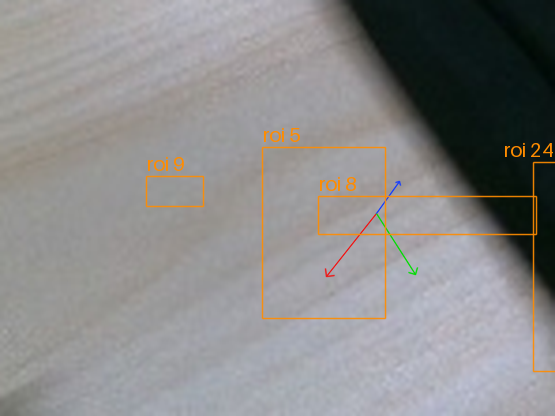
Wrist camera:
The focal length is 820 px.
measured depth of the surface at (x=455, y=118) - 128 millimetres
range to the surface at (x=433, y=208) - 126 millimetres
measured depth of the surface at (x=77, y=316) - 128 millimetres
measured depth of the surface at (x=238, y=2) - 164 millimetres
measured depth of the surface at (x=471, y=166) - 124 millimetres
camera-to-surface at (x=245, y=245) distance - 135 millimetres
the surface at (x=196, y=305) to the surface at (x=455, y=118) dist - 50 millimetres
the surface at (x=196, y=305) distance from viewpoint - 128 millimetres
